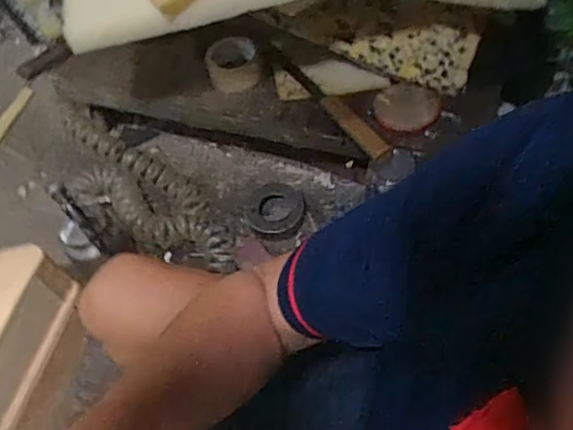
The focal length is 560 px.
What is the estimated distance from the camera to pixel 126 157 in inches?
45.61

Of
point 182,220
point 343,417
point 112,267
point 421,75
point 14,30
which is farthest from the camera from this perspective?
point 14,30

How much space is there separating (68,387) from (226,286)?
63.9cm

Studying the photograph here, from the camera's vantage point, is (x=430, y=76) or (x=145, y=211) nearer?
(x=430, y=76)

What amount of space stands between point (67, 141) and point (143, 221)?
348mm

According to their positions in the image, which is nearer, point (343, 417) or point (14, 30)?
point (343, 417)

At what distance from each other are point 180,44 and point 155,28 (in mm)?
185

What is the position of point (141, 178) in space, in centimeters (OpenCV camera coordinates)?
(-29.3, -7.4, 112.7)

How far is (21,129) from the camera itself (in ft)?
4.030

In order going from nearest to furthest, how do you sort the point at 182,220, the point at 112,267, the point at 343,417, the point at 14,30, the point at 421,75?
the point at 343,417, the point at 112,267, the point at 421,75, the point at 182,220, the point at 14,30

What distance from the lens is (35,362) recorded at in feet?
2.744

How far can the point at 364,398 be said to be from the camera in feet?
1.708

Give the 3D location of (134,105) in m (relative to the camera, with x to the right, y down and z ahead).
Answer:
(-0.289, -0.208, 1.056)

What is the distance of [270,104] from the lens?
0.969 meters

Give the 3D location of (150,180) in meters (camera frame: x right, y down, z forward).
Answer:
(-0.274, -0.070, 1.124)

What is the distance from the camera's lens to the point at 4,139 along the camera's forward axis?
1.237m

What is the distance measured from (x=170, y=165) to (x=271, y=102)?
29.5cm

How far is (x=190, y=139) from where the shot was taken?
1.205 meters

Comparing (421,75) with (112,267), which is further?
(421,75)

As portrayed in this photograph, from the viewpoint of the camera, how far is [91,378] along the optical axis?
3.020 feet

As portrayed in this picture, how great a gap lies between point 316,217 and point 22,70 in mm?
615

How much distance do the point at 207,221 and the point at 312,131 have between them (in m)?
0.274

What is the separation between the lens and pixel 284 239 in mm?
1034
